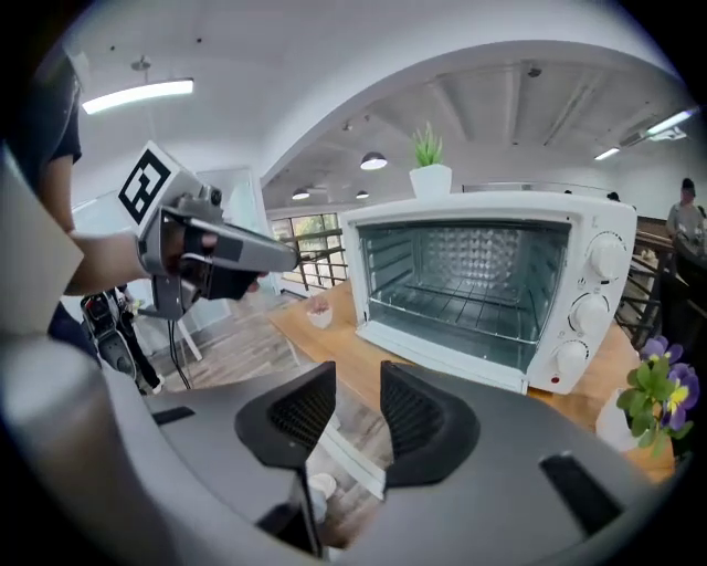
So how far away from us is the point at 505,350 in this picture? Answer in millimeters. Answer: Close to 192 millimeters.
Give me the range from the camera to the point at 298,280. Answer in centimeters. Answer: The camera is 309.0 centimeters from the point at 298,280.
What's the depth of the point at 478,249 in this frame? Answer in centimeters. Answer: It's roughly 36.4 centimeters from the lens.
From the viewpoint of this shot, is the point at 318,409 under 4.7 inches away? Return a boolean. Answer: true
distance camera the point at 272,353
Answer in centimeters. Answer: Close to 146.6 centimeters.
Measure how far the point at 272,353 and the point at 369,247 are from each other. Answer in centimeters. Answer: Estimated: 161.4 centimeters.
